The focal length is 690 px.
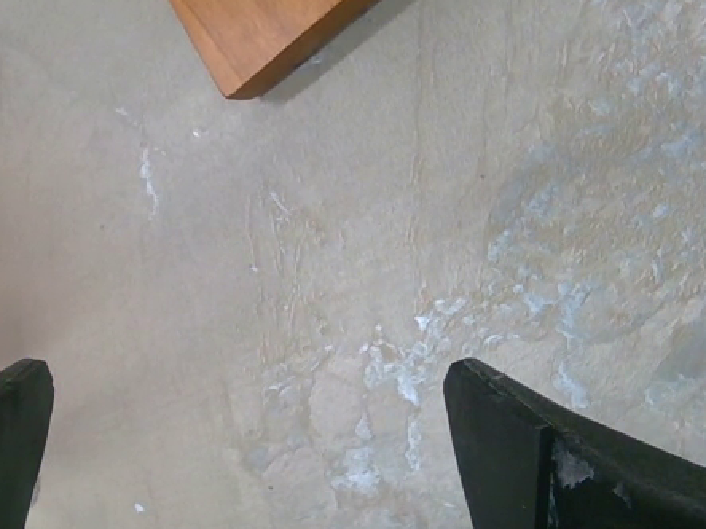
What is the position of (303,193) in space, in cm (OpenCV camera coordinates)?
(-1.9, -2.6, 26.0)

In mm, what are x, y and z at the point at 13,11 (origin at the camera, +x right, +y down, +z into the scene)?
(-154, -115, 301)

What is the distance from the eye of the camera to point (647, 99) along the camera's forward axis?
0.213 metres

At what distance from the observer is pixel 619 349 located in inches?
8.95

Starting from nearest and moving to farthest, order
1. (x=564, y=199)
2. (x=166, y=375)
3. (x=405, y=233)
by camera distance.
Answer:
1. (x=564, y=199)
2. (x=405, y=233)
3. (x=166, y=375)

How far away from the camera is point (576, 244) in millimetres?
227

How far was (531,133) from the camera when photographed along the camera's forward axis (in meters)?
0.227

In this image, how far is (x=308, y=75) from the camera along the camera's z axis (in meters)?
0.252

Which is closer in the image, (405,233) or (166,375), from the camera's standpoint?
(405,233)

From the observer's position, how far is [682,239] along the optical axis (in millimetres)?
216

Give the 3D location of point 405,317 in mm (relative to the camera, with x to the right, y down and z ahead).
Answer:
(18, 19, 253)

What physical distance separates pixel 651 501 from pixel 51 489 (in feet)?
1.137

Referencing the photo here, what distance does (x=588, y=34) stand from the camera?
0.709ft

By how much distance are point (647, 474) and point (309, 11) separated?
0.589 ft

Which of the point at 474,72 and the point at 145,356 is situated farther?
the point at 145,356

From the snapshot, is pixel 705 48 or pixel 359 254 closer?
pixel 705 48

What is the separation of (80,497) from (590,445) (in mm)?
313

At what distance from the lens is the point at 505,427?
0.119 meters

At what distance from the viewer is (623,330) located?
0.226 meters

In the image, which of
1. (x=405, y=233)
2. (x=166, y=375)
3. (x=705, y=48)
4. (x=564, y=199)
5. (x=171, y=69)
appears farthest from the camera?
(x=166, y=375)

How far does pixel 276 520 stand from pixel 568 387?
136 millimetres

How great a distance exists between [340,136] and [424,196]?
37mm

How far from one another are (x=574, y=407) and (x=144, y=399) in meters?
0.185
